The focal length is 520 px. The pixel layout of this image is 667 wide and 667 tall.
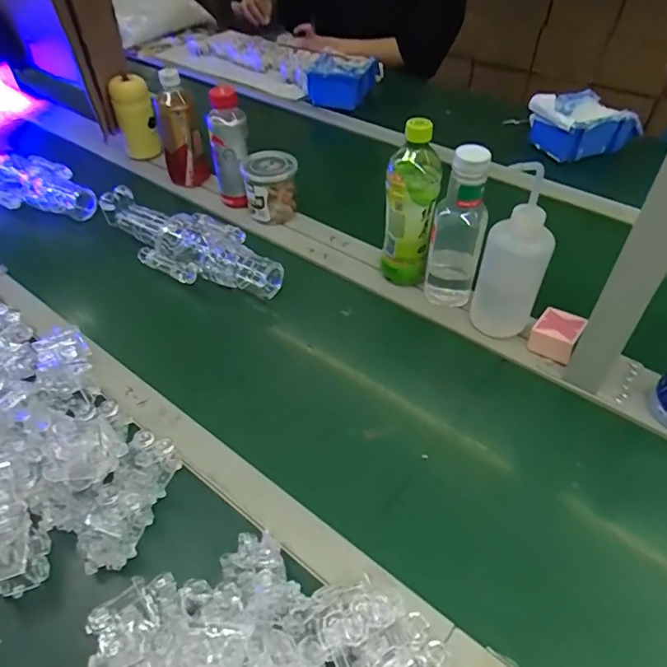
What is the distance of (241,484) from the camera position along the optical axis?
0.513m

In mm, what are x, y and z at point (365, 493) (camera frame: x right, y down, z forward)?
(33, 165, 533)

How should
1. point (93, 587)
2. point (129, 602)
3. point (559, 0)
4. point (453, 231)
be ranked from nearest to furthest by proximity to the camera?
point (129, 602) → point (93, 587) → point (453, 231) → point (559, 0)

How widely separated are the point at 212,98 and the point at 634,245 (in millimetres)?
579

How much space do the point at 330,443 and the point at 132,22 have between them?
1147mm

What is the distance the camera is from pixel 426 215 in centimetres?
63.5

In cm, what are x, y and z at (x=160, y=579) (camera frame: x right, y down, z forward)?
(-14.0, 19.9, 41.8)

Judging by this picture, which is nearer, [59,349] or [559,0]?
[59,349]

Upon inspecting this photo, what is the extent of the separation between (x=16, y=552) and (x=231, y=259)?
1.340ft

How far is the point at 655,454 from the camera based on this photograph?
0.540 m

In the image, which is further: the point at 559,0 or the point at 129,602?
the point at 559,0

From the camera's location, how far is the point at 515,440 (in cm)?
60.8

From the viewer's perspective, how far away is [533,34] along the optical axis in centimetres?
242.0

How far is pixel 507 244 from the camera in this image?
0.570 m

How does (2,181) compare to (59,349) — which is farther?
(2,181)

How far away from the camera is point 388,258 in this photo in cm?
69.1

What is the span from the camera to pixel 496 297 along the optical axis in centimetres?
62.6

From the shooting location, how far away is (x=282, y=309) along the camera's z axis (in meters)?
0.730

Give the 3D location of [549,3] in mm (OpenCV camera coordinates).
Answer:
(955, -1457, 2277)

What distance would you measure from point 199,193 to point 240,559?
2.141 ft

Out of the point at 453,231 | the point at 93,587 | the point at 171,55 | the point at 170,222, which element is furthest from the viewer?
the point at 171,55

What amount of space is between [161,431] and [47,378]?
0.428 ft

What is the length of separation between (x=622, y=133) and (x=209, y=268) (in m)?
0.760
